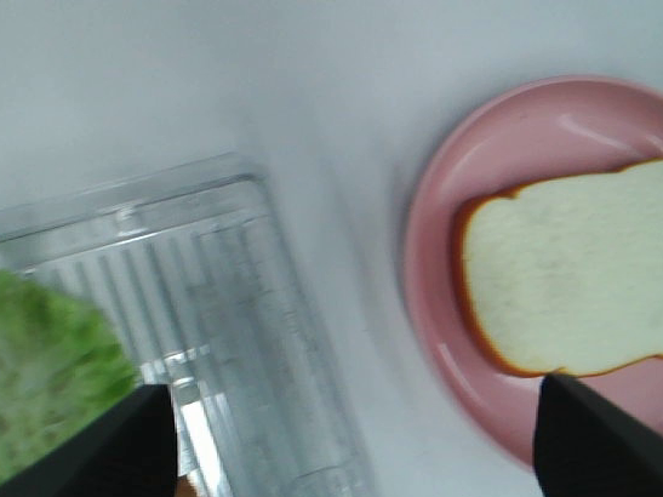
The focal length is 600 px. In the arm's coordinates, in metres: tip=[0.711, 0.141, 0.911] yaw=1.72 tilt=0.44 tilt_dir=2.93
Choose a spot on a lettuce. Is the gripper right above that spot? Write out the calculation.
Lettuce: pixel (49, 366)
Spot straight below the gripper: (285, 343)
Gap right in the image ≈ -0.106 m
Gap up in the image ≈ -0.009 m
Image right, in the arm's axes = (cos(yaw), sin(yaw)) = (cos(1.72), sin(1.72)) = (-0.149, 0.989)
Image up, in the arm's axes = (-sin(yaw), cos(yaw)) = (-0.989, -0.149)
Move = gap right · image right + gap up · image up = -0.106 · (-0.149, 0.989) + (-0.009) · (-0.989, -0.149) = (0.025, -0.103) m
Goal = tip + move = (0.711, 0.141) + (0.025, -0.103) = (0.736, 0.038) m
Length of the move = √(0.025² + (-0.103)²) = 0.106 m
Lined up (within 0.02 m)? 0.106 ≥ 0.02, so no
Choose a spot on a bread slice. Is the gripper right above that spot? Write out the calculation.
Bread slice: pixel (579, 275)
Spot straight below the gripper: (285, 343)
Gap right in the image ≈ 0.143 m
Gap up in the image ≈ 0.035 m
Image right, in the arm's axes = (cos(yaw), sin(yaw)) = (cos(1.72), sin(1.72)) = (-0.149, 0.989)
Image up, in the arm's axes = (-sin(yaw), cos(yaw)) = (-0.989, -0.149)
Move = gap right · image right + gap up · image up = 0.143 · (-0.149, 0.989) + 0.035 · (-0.989, -0.149) = (-0.056, 0.136) m
Goal = tip + move = (0.711, 0.141) + (-0.056, 0.136) = (0.655, 0.277) m
Length of the move = √((-0.056)² + 0.136²) = 0.147 m
Lined up (within 0.02 m)? 0.147 ≥ 0.02, so no
